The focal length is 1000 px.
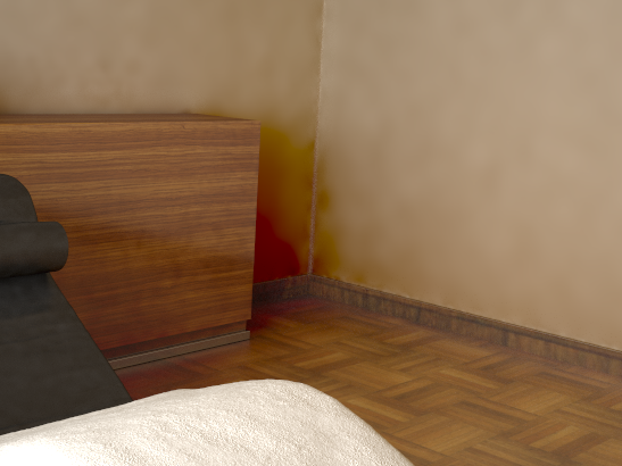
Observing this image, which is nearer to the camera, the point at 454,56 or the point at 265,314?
the point at 454,56

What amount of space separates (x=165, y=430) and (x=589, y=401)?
7.33ft

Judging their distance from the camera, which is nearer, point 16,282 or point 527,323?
point 16,282

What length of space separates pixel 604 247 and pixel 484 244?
0.56 metres

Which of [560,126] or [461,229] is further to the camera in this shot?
[461,229]

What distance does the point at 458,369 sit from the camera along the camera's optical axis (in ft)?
12.9

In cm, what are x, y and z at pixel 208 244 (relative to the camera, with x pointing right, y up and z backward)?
(-40, -4, -399)

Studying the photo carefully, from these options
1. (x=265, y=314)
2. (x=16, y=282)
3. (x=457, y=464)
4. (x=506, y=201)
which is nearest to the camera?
(x=16, y=282)

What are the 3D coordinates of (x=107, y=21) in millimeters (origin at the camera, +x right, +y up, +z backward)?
(-820, 848, -3998)

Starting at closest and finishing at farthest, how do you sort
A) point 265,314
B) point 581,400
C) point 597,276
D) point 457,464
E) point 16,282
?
1. point 16,282
2. point 457,464
3. point 581,400
4. point 597,276
5. point 265,314

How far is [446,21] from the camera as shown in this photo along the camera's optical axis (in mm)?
4345

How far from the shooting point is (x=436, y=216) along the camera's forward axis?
4.50 meters

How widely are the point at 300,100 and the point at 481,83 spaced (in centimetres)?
98

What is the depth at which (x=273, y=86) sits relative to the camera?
4701mm

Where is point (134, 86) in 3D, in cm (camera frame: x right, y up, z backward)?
(-73, 60, -415)

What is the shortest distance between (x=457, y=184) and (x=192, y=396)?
8.35 feet

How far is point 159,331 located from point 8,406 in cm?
158

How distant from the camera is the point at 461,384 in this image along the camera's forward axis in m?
3.77

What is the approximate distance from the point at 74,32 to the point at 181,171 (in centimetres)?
70

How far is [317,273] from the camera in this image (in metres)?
5.04

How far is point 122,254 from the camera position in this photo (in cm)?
371

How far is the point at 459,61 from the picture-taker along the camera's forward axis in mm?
4319

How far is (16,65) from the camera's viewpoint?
12.3 feet
